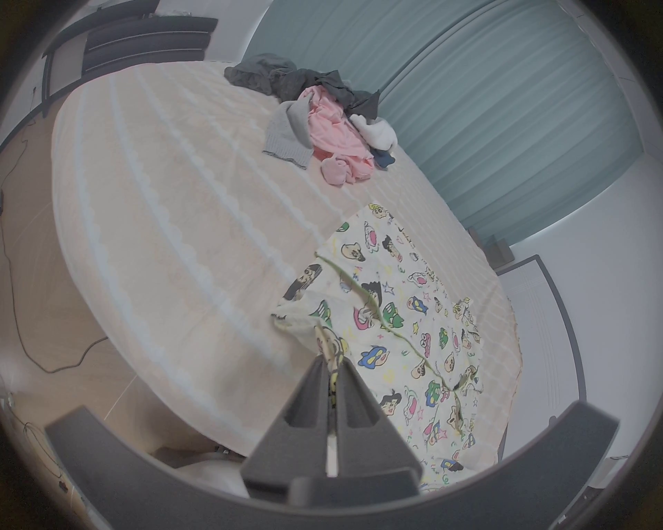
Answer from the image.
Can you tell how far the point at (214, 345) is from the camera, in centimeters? 13.4 cm from the camera.
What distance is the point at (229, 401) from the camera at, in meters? Maybe 0.123 m.
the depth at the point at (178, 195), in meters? Roughly 0.160 m.
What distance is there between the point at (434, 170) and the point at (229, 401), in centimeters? Roughly 171.3 cm.
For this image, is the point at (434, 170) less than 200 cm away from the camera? Yes
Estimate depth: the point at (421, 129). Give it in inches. Maybe 42.7 in.
